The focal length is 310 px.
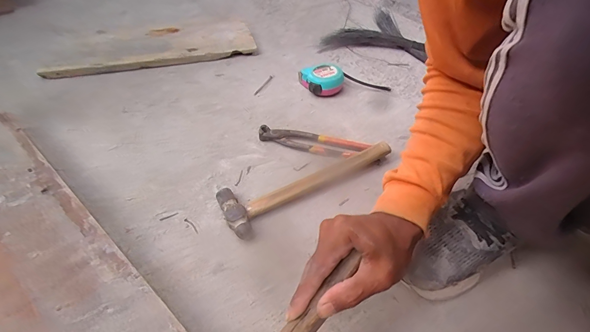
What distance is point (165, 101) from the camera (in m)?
0.64

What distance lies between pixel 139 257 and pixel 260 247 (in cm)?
16.4

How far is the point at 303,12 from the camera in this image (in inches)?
36.01

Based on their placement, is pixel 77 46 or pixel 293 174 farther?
pixel 77 46

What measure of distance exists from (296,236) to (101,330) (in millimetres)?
247

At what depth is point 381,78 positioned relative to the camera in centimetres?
71.9

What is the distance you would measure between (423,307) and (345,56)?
0.58m

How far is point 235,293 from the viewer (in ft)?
1.30

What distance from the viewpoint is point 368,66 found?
2.456ft

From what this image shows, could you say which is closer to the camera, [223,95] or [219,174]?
[219,174]

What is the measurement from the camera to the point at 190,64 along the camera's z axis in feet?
2.38

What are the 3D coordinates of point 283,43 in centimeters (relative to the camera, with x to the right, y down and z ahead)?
(-2.9, -31.1, 79.6)

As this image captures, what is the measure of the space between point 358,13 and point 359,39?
0.17 m

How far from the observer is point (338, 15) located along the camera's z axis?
35.72 inches

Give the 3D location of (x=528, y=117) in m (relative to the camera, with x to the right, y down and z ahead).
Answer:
(0.128, -0.027, 0.173)

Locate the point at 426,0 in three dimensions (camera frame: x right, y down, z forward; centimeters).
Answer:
(13.3, -16.8, 31.8)

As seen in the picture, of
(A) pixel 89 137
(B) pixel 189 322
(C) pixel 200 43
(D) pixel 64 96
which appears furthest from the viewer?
(C) pixel 200 43

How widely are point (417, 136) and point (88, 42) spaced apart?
0.81m

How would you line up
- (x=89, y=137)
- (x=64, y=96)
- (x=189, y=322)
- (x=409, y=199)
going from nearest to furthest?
1. (x=409, y=199)
2. (x=189, y=322)
3. (x=89, y=137)
4. (x=64, y=96)

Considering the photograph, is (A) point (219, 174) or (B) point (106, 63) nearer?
(A) point (219, 174)

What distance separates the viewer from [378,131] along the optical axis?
589 millimetres

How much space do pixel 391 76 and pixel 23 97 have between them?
0.77 meters

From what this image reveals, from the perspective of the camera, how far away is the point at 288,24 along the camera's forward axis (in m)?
0.86
